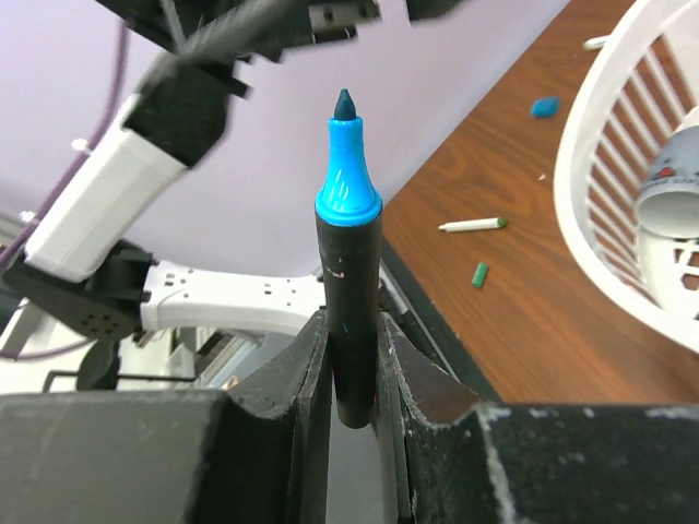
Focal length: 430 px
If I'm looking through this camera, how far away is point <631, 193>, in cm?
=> 42.0 cm.
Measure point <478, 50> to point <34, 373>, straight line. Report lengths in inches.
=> 91.7 in.
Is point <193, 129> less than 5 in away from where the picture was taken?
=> No.
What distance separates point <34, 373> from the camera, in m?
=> 2.005 m.
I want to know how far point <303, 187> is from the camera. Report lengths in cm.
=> 74.4 cm.
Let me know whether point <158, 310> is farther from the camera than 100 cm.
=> No.
